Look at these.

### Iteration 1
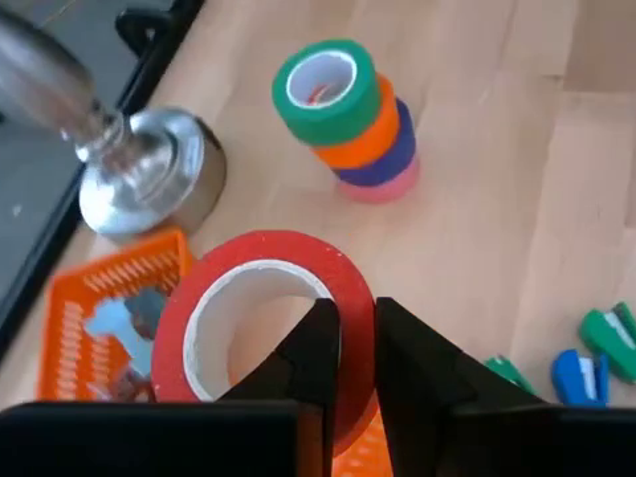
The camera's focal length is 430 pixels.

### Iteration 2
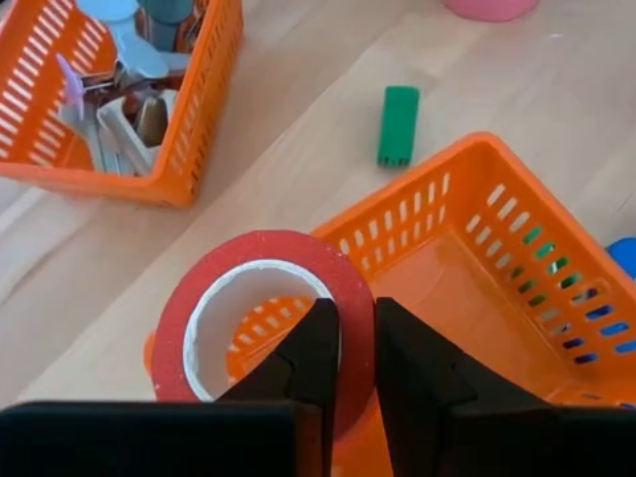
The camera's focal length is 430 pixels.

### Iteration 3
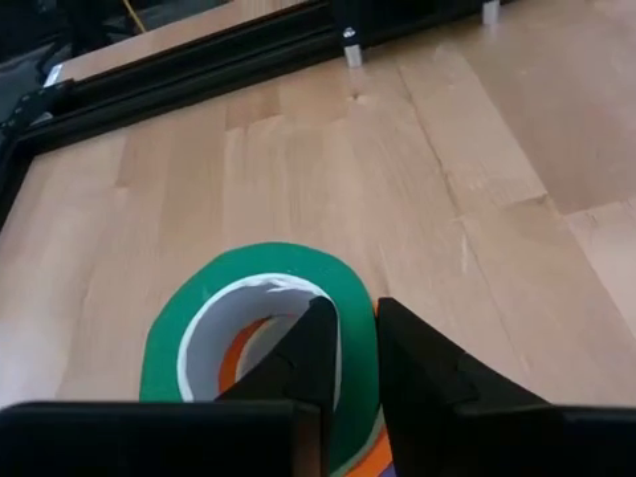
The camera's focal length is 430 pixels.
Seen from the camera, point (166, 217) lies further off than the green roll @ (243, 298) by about 18 cm.
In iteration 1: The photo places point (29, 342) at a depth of 36 cm.
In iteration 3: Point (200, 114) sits 35 cm from the camera.
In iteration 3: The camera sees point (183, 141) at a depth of 34 cm.
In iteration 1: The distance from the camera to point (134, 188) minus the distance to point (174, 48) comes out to -13 cm.
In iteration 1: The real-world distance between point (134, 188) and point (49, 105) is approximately 9 cm.
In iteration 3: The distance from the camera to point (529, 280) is 20 cm.
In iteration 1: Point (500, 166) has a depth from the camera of 29 cm.
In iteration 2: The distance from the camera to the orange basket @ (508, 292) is 19 cm.
